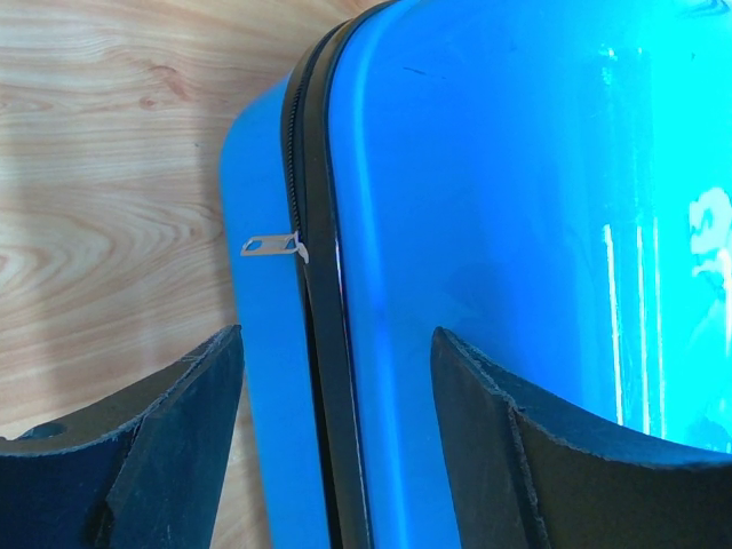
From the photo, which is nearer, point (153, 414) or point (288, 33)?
point (153, 414)

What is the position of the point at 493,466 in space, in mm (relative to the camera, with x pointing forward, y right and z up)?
(93, 24, -36)

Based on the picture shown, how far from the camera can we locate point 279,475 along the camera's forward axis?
230 millimetres

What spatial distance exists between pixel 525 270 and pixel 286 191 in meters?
0.10

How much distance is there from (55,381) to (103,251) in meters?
0.07

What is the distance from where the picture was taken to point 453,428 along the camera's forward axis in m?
0.12

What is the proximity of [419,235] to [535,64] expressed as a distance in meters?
0.06

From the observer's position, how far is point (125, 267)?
257mm

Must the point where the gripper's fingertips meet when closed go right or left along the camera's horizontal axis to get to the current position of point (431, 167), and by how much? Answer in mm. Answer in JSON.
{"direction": "right", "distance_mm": 29}

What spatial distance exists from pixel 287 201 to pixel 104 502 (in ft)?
0.49

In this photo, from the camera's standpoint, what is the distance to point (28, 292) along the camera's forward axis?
0.23 metres

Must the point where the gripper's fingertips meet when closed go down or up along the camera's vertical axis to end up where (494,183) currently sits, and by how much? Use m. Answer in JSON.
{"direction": "up", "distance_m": 0.045}

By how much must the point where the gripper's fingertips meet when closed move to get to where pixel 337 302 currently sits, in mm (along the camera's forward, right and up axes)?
(23, -1, 9)

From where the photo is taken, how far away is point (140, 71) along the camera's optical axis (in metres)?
0.26

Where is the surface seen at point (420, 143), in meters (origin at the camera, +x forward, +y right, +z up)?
(0.153, 0.016, 0.040)

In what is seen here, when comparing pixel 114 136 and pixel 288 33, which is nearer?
pixel 114 136

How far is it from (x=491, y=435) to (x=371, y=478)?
93mm

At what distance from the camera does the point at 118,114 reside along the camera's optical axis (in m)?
0.26

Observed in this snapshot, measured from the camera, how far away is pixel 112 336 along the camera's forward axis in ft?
0.83

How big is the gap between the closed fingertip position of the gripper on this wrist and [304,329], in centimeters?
4.7

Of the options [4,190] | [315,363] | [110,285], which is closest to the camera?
[315,363]

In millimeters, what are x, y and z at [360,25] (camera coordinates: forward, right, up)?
(171, -2, 86)

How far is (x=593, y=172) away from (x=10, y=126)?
24.9 cm

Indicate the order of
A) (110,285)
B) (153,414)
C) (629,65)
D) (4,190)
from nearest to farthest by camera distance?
(153,414), (629,65), (4,190), (110,285)

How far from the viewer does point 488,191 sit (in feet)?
0.47

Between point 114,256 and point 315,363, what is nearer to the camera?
point 315,363

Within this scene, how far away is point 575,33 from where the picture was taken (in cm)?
13.5
